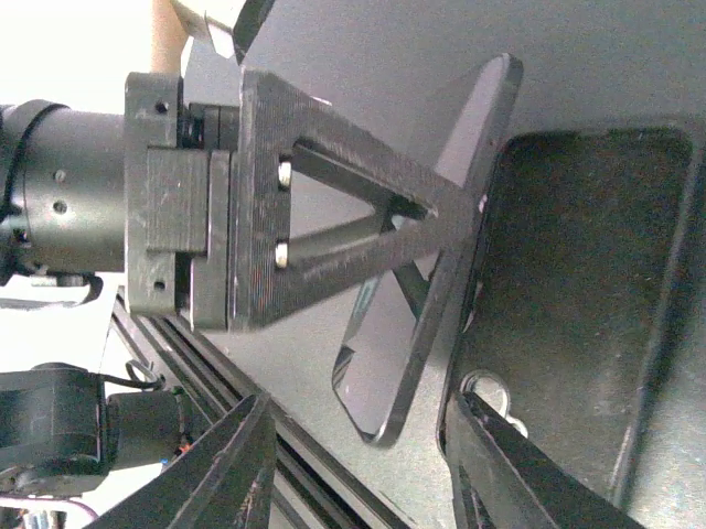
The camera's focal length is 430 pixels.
Which one is less deep in the scene, the black phone case at x=585, y=298 or pixel x=186, y=205? Pixel x=186, y=205
Is pixel x=645, y=255 less than 300 millimeters from the camera? Write 1 for yes and 0 for no. 1
Work out whether pixel x=68, y=386 or pixel x=694, y=247 is the more distant one. Pixel x=68, y=386
How far off is pixel x=605, y=357 from whoever took this picture (mm)? 160 millimeters
